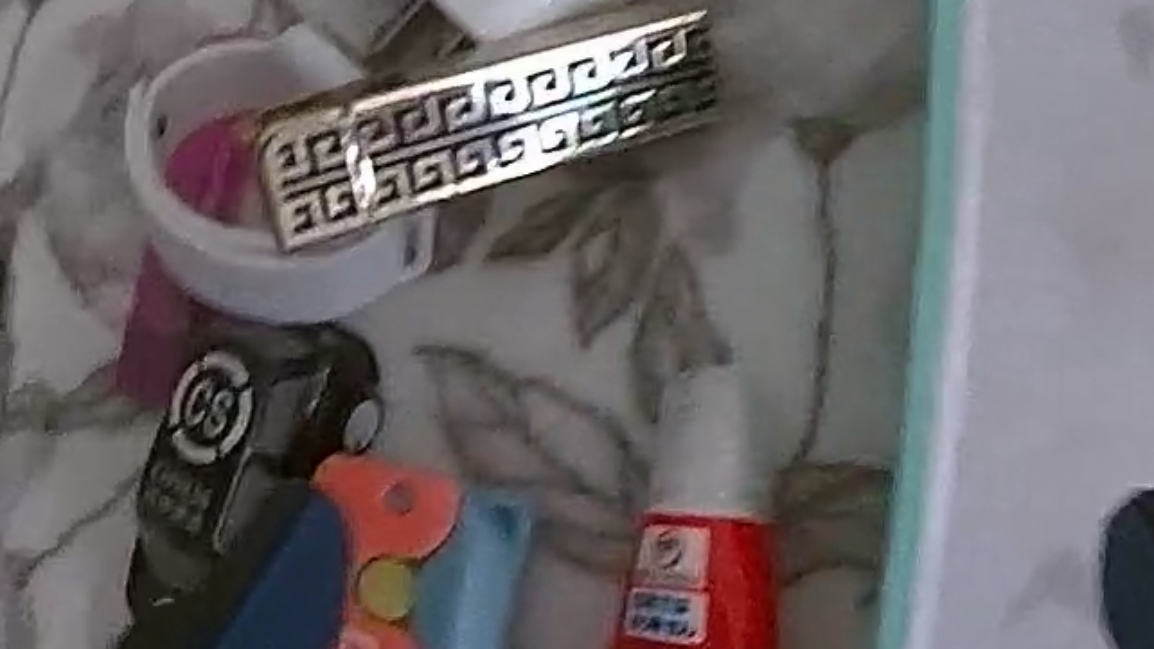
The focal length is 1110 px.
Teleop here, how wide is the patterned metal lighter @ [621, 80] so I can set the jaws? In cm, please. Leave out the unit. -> 2.1
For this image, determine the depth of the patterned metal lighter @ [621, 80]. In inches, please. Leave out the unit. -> 7.1
